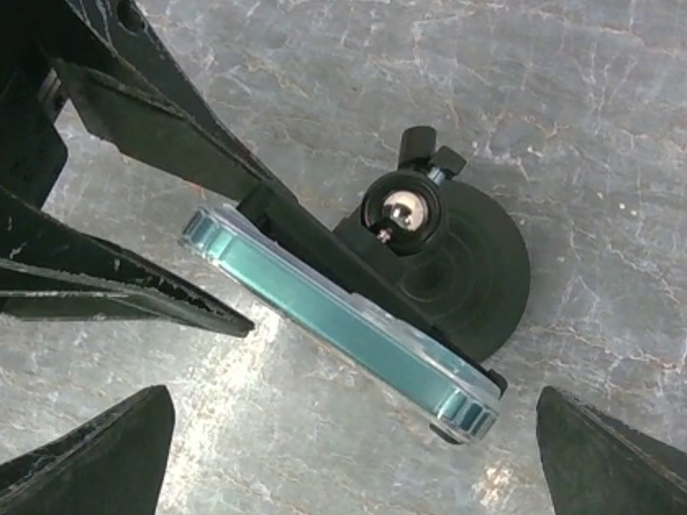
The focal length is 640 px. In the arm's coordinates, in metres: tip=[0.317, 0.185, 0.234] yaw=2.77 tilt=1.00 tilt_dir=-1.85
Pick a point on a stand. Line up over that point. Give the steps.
Stand: pixel (486, 279)
Where the gripper would land: (415, 400)
Offset right in the picture: about 0.041 m
Offset up in the picture: about 0.065 m
Picture right, in the arm's axes = (cos(yaw), sin(yaw)) = (cos(2.77), sin(2.77)) = (-0.932, 0.363)
Picture up, in the arm's axes = (-sin(yaw), cos(yaw)) = (-0.363, -0.932)
Move = offset right * picture right + offset up * picture up = 0.041 * (-0.932, 0.363) + 0.065 * (-0.363, -0.932) = (-0.062, -0.046) m
Target = tip + move = (0.317, 0.185) + (-0.062, -0.046) = (0.255, 0.139) m
Distance to move = sqrt((-0.062)^2 + (-0.046)^2) = 0.077 m
Lined up already (within 0.02 m)? 0.077 >= 0.02, so no
